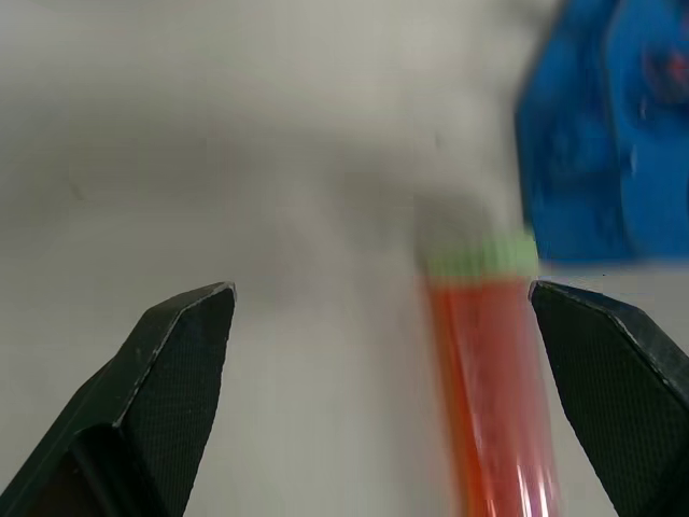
From where this photo was taken, how far away is the cap at [479, 257]?

Roughly 0.148m from the viewpoint.

In this picture, how far from the camera is the surface at [607, 40]?

Looks like 0.138m.

Is the surface at [638, 321] farther from the camera than the surface at [493, 95], or is it the other way around?

Probably the surface at [493, 95].

Which is farther out, the surface at [158, 446] or the surface at [283, 253]?

The farther one is the surface at [283, 253].

What's the distance to the surface at [524, 27] from the camera position?

The depth is 0.165m.

Less than 0.07m between the lens and the surface at [567, 248]?

no

